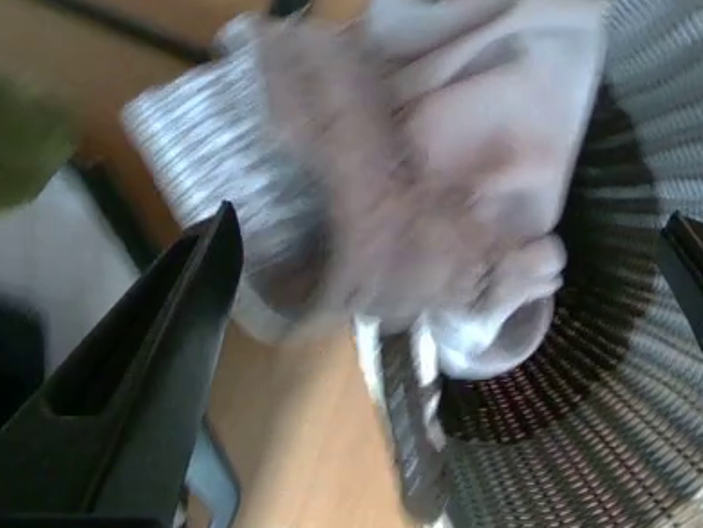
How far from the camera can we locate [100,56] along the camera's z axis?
1.861 ft

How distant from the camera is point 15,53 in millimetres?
565

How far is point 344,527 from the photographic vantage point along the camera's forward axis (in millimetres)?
662

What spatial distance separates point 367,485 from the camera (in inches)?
25.74

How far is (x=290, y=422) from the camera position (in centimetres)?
63.0

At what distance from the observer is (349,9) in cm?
57.8

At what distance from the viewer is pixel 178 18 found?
55.7 cm
